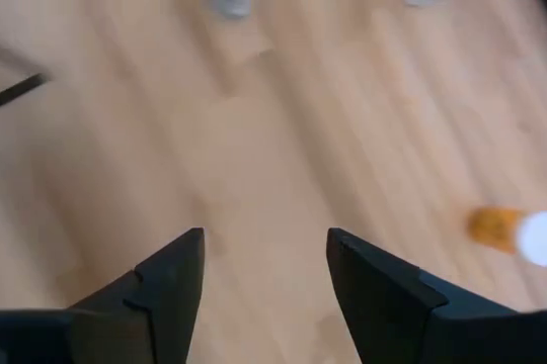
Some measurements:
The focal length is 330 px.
Compared with the fingertips, the small orange bottle at pixel (515, 230) sits off to the side by 22.1 centimetres to the right.
The fingertips would draw even with the small orange bottle at pixel (515, 230) after a forward move of 14.6 centimetres.
